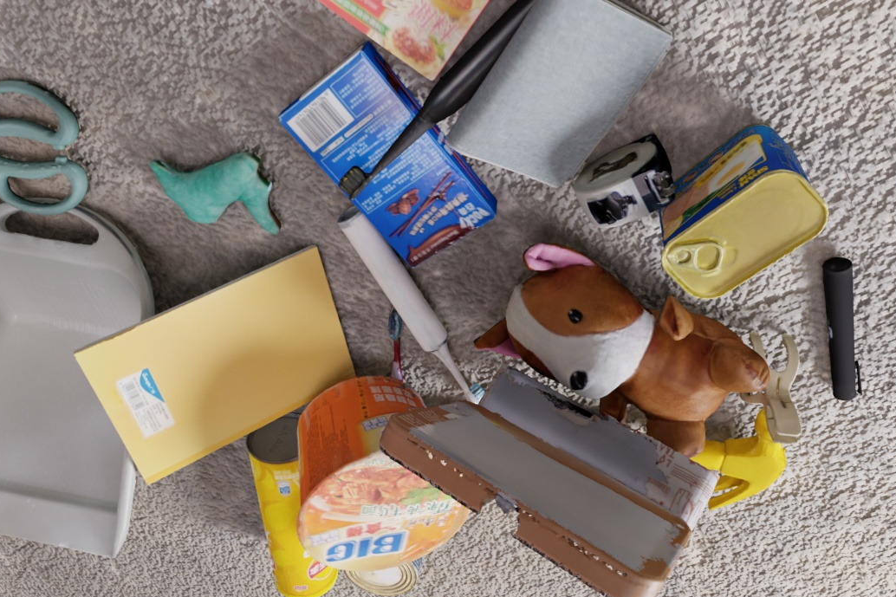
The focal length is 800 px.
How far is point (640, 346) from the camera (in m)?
0.548
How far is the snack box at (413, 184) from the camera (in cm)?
59.6
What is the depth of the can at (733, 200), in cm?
54.2
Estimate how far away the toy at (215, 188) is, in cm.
63.7
